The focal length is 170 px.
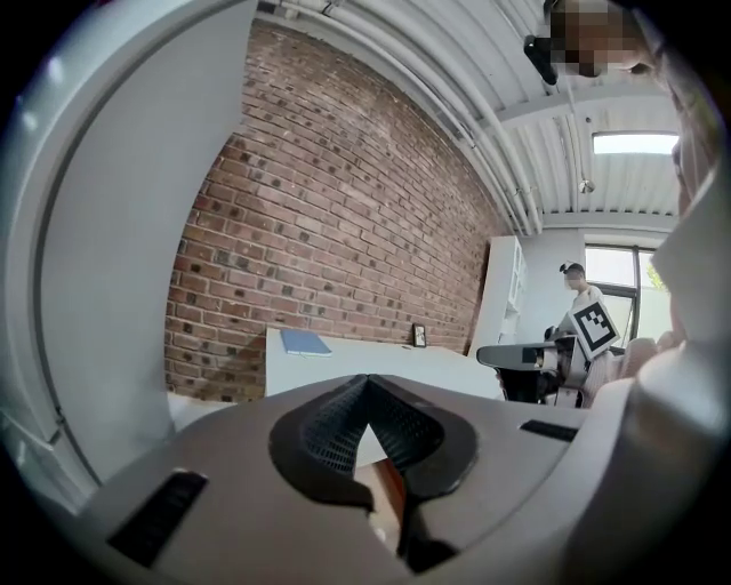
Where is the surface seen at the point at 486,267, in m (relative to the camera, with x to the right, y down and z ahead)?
(1.303, -0.277, 1.636)

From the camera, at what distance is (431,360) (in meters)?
0.84

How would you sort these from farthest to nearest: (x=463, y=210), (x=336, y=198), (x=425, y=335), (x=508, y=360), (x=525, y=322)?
(x=525, y=322)
(x=463, y=210)
(x=425, y=335)
(x=336, y=198)
(x=508, y=360)

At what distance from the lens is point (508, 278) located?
1.33 metres

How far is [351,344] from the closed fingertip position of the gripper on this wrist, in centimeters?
69.5

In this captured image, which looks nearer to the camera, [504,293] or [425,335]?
[425,335]

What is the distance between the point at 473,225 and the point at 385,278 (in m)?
1.15

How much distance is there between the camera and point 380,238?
0.89m

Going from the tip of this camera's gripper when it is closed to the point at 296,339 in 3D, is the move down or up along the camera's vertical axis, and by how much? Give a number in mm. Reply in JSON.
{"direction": "down", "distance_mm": 118}

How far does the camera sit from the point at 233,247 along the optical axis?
555mm

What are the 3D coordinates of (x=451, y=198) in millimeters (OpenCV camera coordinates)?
(686, -756, 1187)

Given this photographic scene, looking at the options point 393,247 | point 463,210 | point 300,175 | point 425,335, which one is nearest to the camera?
point 300,175

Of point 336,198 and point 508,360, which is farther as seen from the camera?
point 336,198

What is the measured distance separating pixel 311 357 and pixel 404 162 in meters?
1.17

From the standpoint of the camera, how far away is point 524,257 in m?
2.08

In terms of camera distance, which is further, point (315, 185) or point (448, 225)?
point (448, 225)

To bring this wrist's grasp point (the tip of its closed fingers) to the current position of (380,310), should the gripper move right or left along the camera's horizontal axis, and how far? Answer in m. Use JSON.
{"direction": "right", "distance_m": 0.080}

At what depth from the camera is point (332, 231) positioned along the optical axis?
75.4 centimetres

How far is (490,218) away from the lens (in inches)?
63.70

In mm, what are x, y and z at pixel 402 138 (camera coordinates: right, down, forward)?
(242, -998, 883)

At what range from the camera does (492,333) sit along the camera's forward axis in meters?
1.37

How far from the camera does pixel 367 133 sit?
0.76m

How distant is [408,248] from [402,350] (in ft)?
1.94

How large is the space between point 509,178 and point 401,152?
1306 millimetres

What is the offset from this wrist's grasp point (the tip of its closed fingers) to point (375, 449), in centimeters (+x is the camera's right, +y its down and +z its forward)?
(0.8, 19.7, 11.2)

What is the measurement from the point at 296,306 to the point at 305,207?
430mm

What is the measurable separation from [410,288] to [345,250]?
1.582 ft
